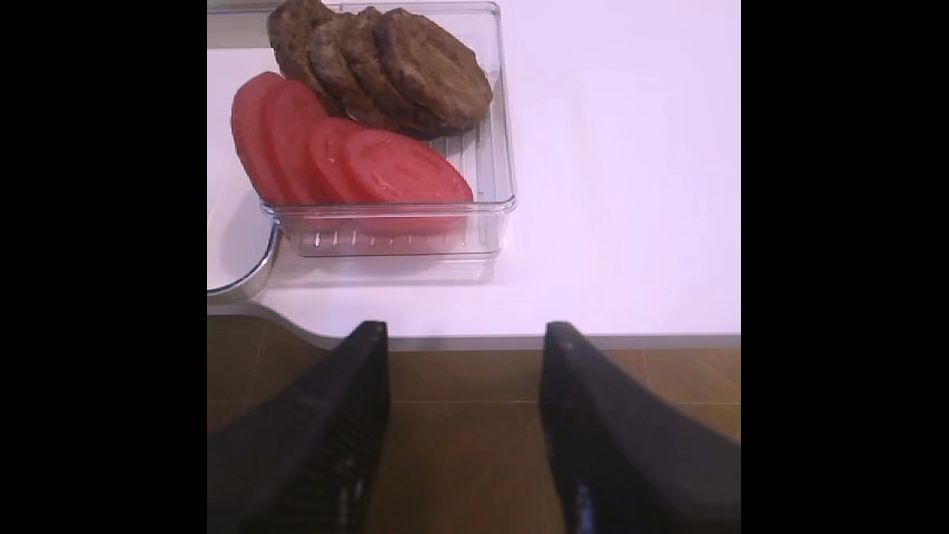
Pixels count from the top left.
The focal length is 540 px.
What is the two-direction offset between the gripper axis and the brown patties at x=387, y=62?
46 mm to the left; 52 mm up
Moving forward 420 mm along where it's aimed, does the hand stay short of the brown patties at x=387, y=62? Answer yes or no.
no
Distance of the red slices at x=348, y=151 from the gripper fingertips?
about 205 mm
